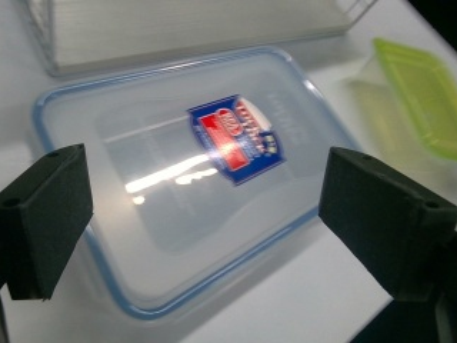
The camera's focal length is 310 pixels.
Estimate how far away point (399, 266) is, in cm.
7.5
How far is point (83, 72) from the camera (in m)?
0.246
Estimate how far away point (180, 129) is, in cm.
16.8
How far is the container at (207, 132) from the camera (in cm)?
17.2
